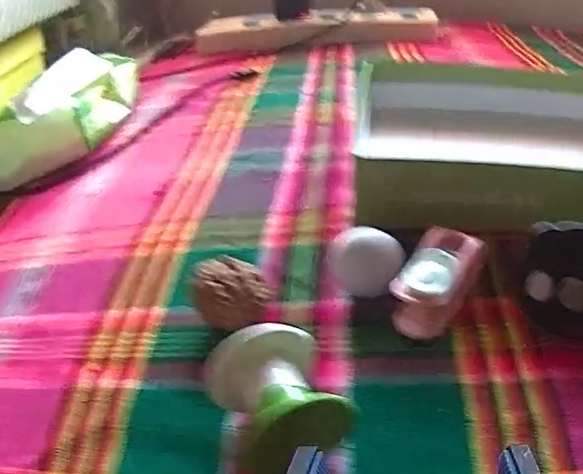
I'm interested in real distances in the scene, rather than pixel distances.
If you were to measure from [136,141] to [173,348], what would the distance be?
0.210 meters

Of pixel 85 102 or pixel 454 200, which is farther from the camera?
pixel 85 102

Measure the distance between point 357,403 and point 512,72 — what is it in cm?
25.4

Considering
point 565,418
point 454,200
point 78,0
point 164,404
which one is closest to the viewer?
point 565,418

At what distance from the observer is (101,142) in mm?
358

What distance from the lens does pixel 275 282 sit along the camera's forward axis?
209 mm

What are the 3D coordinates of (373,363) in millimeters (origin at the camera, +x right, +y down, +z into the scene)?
(27, 42, 167)

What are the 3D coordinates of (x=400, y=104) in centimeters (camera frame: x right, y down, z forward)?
(6.9, -9.0, 33.1)

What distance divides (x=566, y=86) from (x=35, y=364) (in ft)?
1.128

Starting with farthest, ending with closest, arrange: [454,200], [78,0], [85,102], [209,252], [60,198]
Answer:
[78,0]
[85,102]
[60,198]
[209,252]
[454,200]

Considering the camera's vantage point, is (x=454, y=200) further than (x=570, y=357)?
Yes

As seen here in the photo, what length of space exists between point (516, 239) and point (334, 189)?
0.095 meters

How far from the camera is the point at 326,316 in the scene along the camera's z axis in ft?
0.617

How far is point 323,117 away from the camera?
340 millimetres

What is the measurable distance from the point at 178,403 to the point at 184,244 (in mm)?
91

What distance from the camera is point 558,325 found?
0.528 ft

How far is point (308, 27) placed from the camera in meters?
0.509

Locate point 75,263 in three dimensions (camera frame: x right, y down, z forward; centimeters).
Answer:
(-11.0, 0.9, 24.2)

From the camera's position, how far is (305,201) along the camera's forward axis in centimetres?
25.5

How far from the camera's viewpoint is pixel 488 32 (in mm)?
550

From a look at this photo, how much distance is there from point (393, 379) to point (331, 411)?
4.2 cm

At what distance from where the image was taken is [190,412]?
161mm

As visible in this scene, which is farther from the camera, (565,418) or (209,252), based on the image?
(209,252)
